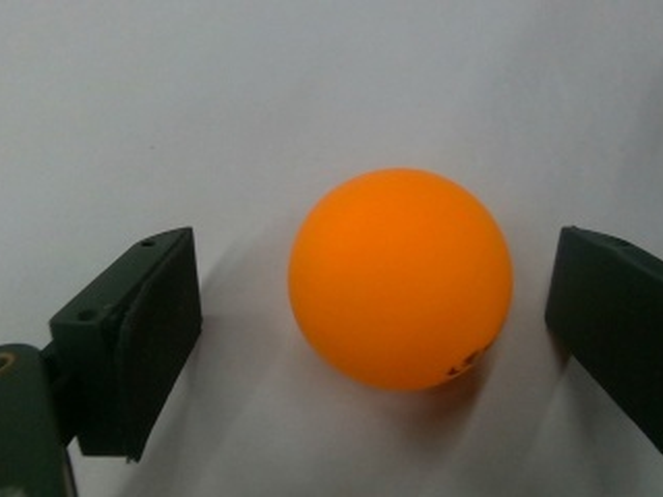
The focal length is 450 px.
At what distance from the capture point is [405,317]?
2.61 inches

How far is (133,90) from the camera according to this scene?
0.435 feet

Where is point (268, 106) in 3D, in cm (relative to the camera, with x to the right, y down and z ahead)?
(-1.8, -4.1, 13.0)

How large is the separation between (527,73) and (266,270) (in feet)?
0.322

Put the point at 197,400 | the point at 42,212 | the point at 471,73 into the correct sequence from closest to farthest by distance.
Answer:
the point at 197,400
the point at 42,212
the point at 471,73

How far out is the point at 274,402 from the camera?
0.304ft

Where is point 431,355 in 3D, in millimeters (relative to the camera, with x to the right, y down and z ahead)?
(15, 16, 68)

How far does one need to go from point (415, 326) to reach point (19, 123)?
0.128 meters

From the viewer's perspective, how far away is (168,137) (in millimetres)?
124

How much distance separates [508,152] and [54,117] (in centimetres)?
12.9

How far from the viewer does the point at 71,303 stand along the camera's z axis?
6.2cm

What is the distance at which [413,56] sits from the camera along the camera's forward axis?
13.8 cm

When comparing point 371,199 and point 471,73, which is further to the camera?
point 471,73

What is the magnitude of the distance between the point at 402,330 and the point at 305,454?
0.039m

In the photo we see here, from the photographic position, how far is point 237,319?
0.331ft

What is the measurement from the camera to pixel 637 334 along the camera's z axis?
70 mm

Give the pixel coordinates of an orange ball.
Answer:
[402,278]

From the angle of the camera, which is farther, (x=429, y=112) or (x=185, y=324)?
(x=429, y=112)
